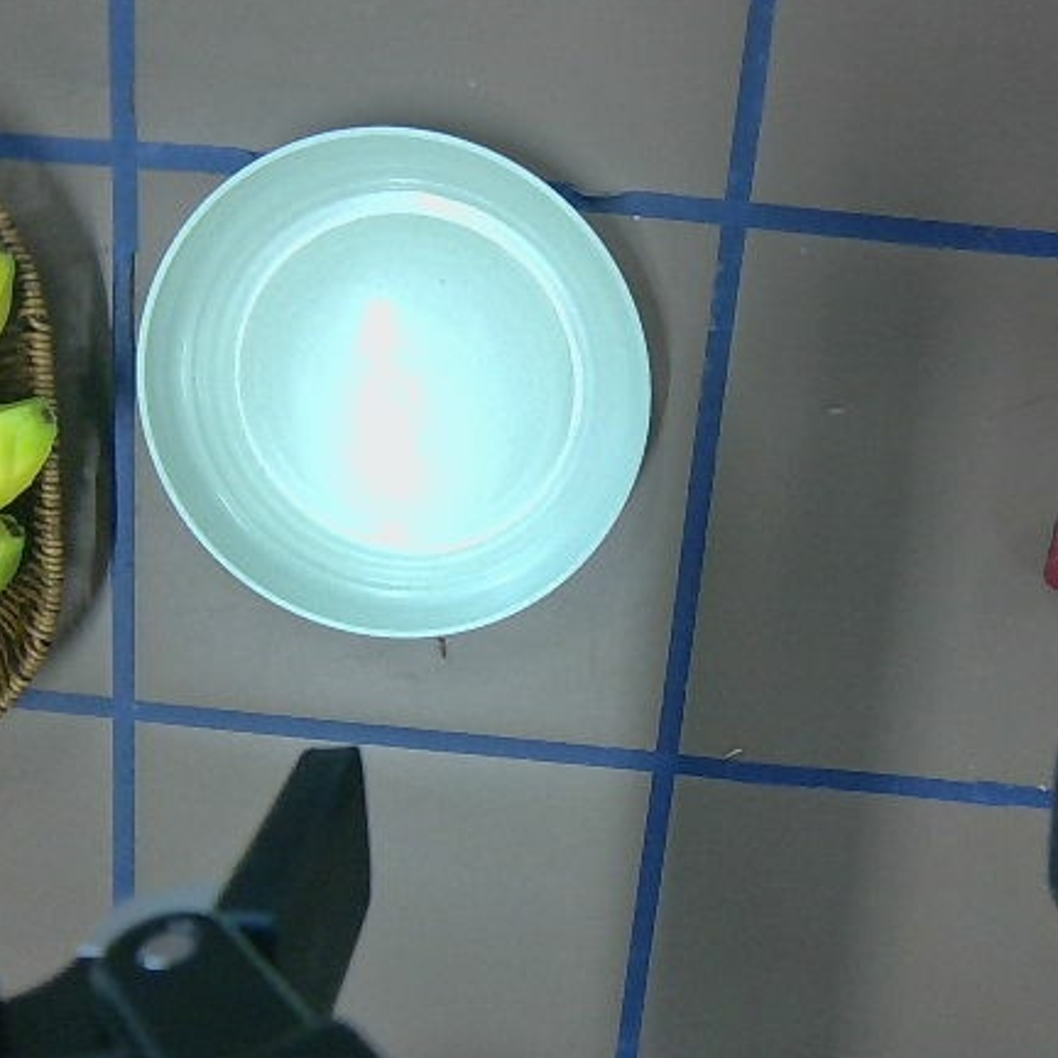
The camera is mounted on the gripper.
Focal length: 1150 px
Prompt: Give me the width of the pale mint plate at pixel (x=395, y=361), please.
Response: about 194mm

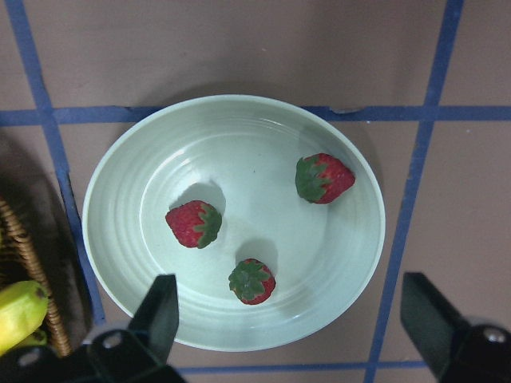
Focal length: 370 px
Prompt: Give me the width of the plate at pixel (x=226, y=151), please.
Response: about 189mm

